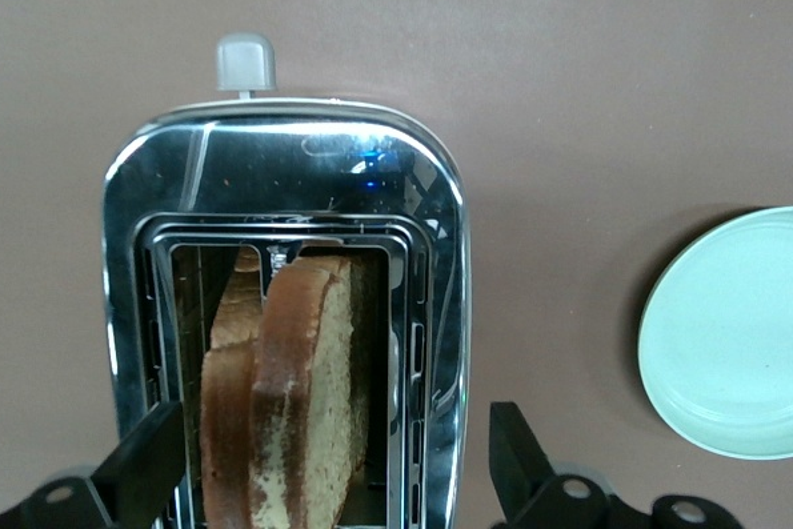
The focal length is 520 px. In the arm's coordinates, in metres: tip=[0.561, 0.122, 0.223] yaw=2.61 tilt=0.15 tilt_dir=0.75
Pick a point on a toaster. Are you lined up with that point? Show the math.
Toaster: at (281, 176)
Going straight down, the gripper lands at: (344, 375)
Gap right in the image ~ -0.025 m
Gap up in the image ~ 0.068 m
Image right, in the arm's axes = (cos(yaw), sin(yaw)) = (cos(2.61), sin(2.61)) = (-0.862, 0.507)
Image up, in the arm's axes = (-sin(yaw), cos(yaw)) = (-0.507, -0.862)
Move = gap right * image right + gap up * image up = -0.025 * (-0.862, 0.507) + 0.068 * (-0.507, -0.862) = (-0.013, -0.071) m
Target = tip + move = (0.561, 0.122) + (-0.013, -0.071) = (0.548, 0.051) m
Distance to move = sqrt((-0.013)**2 + (-0.071)**2) = 0.072 m
Lined up (within 0.02 m)? 0.072 >= 0.02, so no
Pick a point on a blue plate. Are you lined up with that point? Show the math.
Blue plate: at (717, 319)
Going straight down, the gripper lands at: (344, 375)
Gap right in the image ~ 0.265 m
Gap up in the image ~ -0.073 m, ignoring height (the point only appears above the landing spot because of the viewpoint)
Image right, in the arm's axes = (cos(yaw), sin(yaw)) = (cos(2.61), sin(2.61)) = (-0.862, 0.507)
Image up, in the arm's axes = (-sin(yaw), cos(yaw)) = (-0.507, -0.862)
Move = gap right * image right + gap up * image up = 0.265 * (-0.862, 0.507) + (-0.073) * (-0.507, -0.862) = (-0.191, 0.197) m
Target = tip + move = (0.561, 0.122) + (-0.191, 0.197) = (0.370, 0.319) m
Distance to move = sqrt((-0.191)**2 + 0.197**2) = 0.274 m
Lined up (within 0.02 m)? 0.274 >= 0.02, so no
